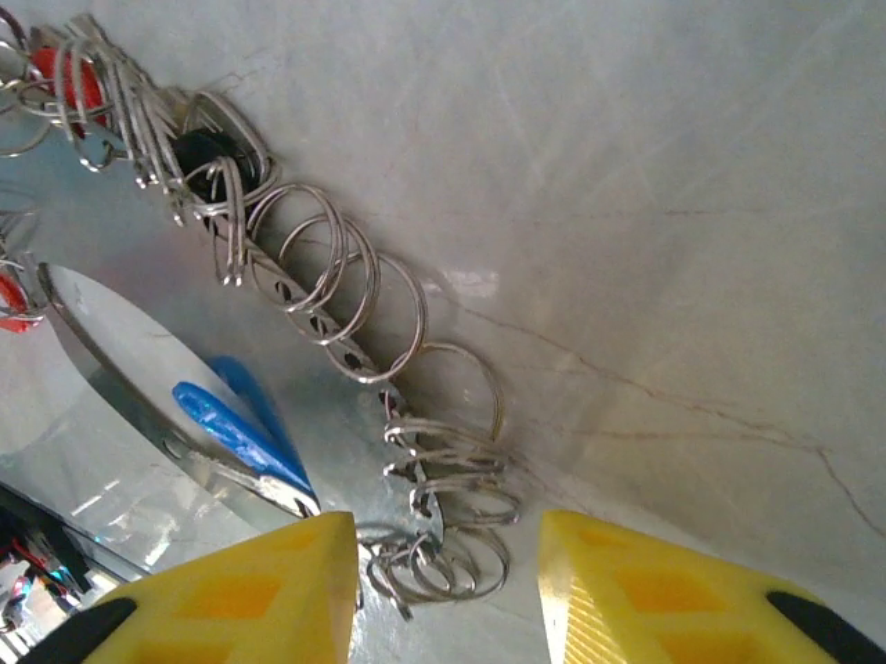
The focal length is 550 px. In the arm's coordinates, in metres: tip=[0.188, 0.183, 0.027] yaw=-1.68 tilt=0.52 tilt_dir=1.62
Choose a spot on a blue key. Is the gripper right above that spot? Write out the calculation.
Blue key: pixel (237, 422)
Spot straight below the gripper: (490, 470)
Gap right in the image ≈ -0.073 m
Gap up in the image ≈ -0.016 m, ignoring height (the point only appears above the landing spot because of the viewpoint)
Image right, in the arm's axes = (cos(yaw), sin(yaw)) = (cos(-1.68), sin(-1.68)) = (-0.109, -0.994)
Image up, in the arm's axes = (-sin(yaw), cos(yaw)) = (0.994, -0.109)
Move = gap right * image right + gap up * image up = -0.073 * (-0.109, -0.994) + (-0.016) * (0.994, -0.109) = (-0.008, 0.074) m
New position = tip + move = (0.188, 0.183) + (-0.008, 0.074) = (0.180, 0.257) m
Distance to move = sqrt((-0.008)^2 + 0.074^2) = 0.074 m
Lined up (within 0.02 m)? 0.074 >= 0.02, so no
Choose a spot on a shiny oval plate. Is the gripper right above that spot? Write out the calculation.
Shiny oval plate: pixel (126, 360)
Spot straight below the gripper: (490, 470)
Gap right in the image ≈ -0.129 m
Gap up in the image ≈ -0.016 m, ignoring height (the point only appears above the landing spot because of the viewpoint)
Image right, in the arm's axes = (cos(yaw), sin(yaw)) = (cos(-1.68), sin(-1.68)) = (-0.109, -0.994)
Image up, in the arm's axes = (-sin(yaw), cos(yaw)) = (0.994, -0.109)
Move = gap right * image right + gap up * image up = -0.129 * (-0.109, -0.994) + (-0.016) * (0.994, -0.109) = (-0.002, 0.130) m
New position = tip + move = (0.188, 0.183) + (-0.002, 0.130) = (0.186, 0.313) m
Distance to move = sqrt((-0.002)^2 + 0.130^2) = 0.130 m
Lined up (within 0.02 m)? 0.130 >= 0.02, so no
